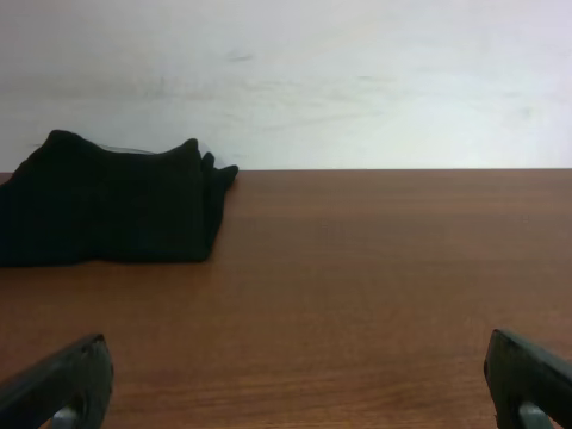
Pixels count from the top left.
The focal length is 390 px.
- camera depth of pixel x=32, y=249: 410 mm
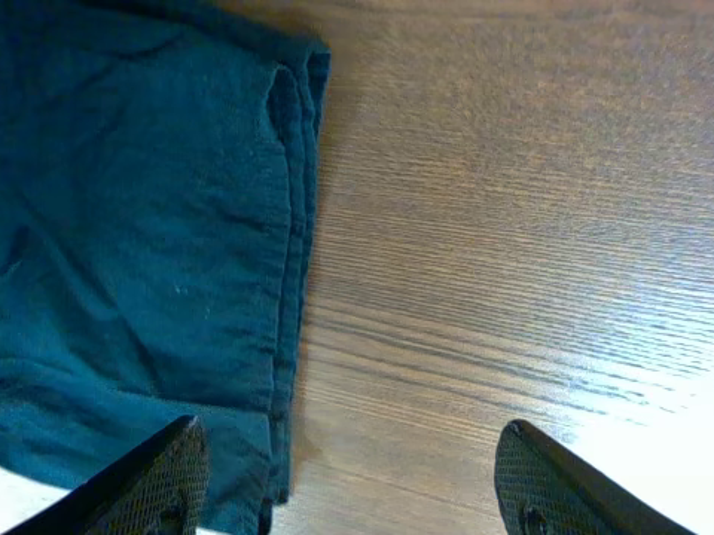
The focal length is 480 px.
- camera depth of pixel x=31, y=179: 271 mm
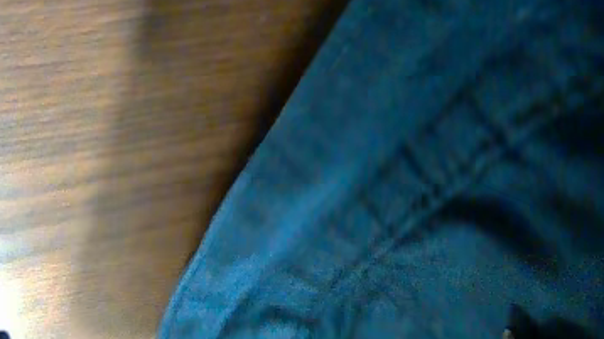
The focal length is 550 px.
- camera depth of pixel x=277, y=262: 157 mm
